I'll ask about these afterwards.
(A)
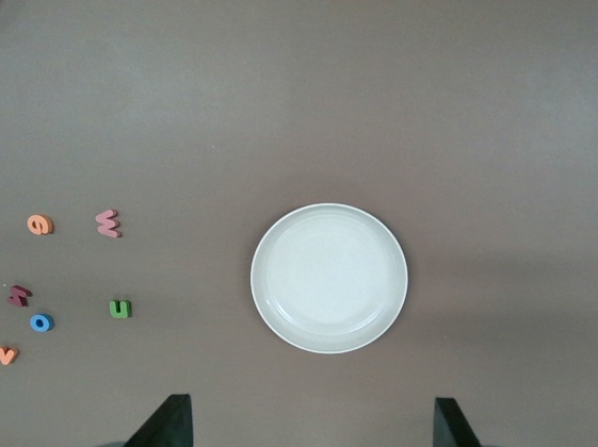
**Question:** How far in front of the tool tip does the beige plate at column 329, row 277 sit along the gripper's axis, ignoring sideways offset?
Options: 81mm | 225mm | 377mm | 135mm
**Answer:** 377mm

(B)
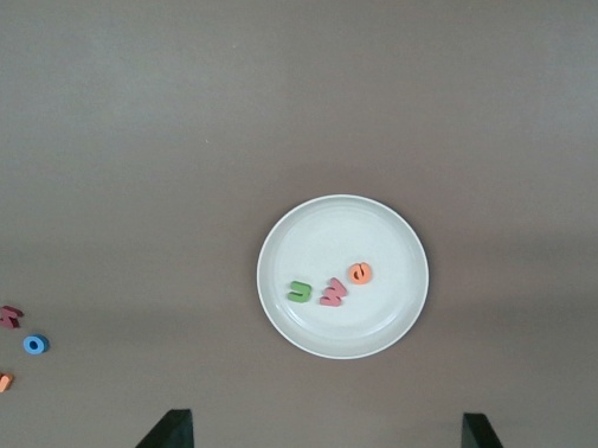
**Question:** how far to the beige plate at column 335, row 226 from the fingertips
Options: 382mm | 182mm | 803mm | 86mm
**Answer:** 382mm

